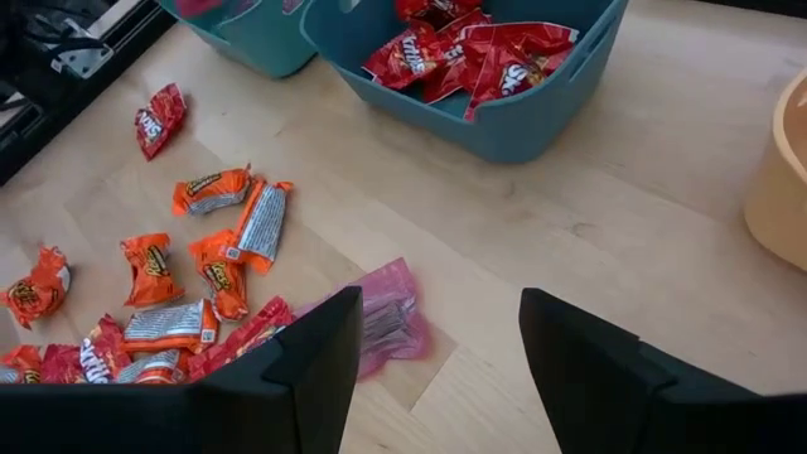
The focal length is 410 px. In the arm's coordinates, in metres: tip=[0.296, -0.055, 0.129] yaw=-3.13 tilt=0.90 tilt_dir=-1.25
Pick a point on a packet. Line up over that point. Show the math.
Packet: pixel (32, 296)
Spot straight below the gripper: (516, 372)
Offset right in the image ≈ -0.398 m
Offset up in the image ≈ 0.077 m
Image right, in the arm's axes = (cos(yaw), sin(yaw)) = (cos(-3.13), sin(-3.13)) = (-1.000, -0.012)
Image up, in the arm's axes = (-sin(yaw), cos(yaw)) = (0.012, -1.000)
Move = offset right × image right + offset up × image up = -0.398 × (-1.000, -0.012) + 0.077 × (0.012, -1.000) = (0.399, -0.072) m
New position = tip + move = (0.296, -0.055) + (0.399, -0.072) = (0.695, -0.127) m
Distance to move = √(0.399² + (-0.072)²) = 0.405 m
Lined up to begin with (within 0.02 m)? 0.405 ≥ 0.02, so no
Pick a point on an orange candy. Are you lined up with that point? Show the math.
Orange candy: pixel (220, 271)
Spot straight below the gripper: (516, 372)
Offset right in the image ≈ -0.199 m
Offset up in the image ≈ 0.076 m
Image right, in the arm's axes = (cos(yaw), sin(yaw)) = (cos(-3.13), sin(-3.13)) = (-1.000, -0.012)
Image up, in the arm's axes = (-sin(yaw), cos(yaw)) = (0.012, -1.000)
Move = offset right × image right + offset up × image up = -0.199 × (-1.000, -0.012) + 0.076 × (0.012, -1.000) = (0.200, -0.074) m
New position = tip + move = (0.296, -0.055) + (0.200, -0.074) = (0.496, -0.129) m
Distance to move = √(0.200² + (-0.074)²) = 0.213 m
Lined up (within 0.02 m)? 0.213 ≥ 0.02, so no
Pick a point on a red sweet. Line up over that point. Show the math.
Red sweet: pixel (158, 119)
Spot straight below the gripper: (516, 372)
Offset right in the image ≈ -0.326 m
Offset up in the image ≈ 0.261 m
Image right, in the arm's axes = (cos(yaw), sin(yaw)) = (cos(-3.13), sin(-3.13)) = (-1.000, -0.012)
Image up, in the arm's axes = (-sin(yaw), cos(yaw)) = (0.012, -1.000)
Move = offset right × image right + offset up × image up = -0.326 × (-1.000, -0.012) + 0.261 × (0.012, -1.000) = (0.329, -0.257) m
New position = tip + move = (0.296, -0.055) + (0.329, -0.257) = (0.625, -0.312) m
Distance to move = √(0.329² + (-0.257)²) = 0.417 m
Lined up to begin with (within 0.02 m)? 0.417 ≥ 0.02, so no
